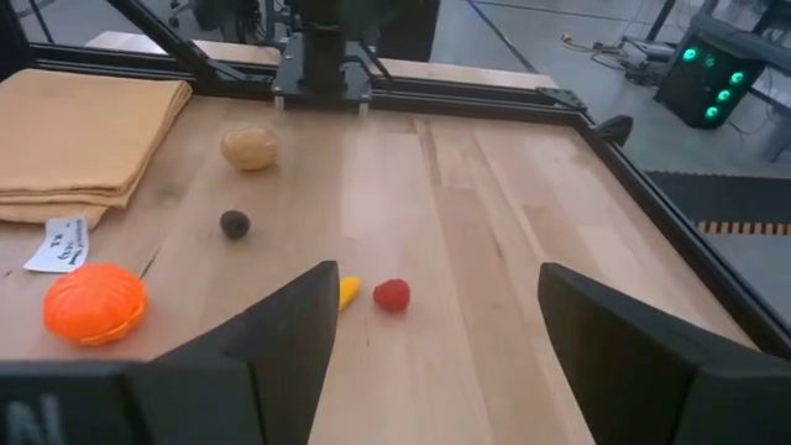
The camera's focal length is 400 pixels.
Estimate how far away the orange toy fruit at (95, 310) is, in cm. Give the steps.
Physical span ≈ 4.9 cm
Opposite edges: (95, 265), (95, 345)
Apparent span = 345 − 265 = 80 px
Depth = focal length × physical span ÷ apparent span = 400 × 4.9 ÷ 80 = 24.5 cm
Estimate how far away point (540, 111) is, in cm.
56.4
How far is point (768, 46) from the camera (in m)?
2.52
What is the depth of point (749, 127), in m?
2.87
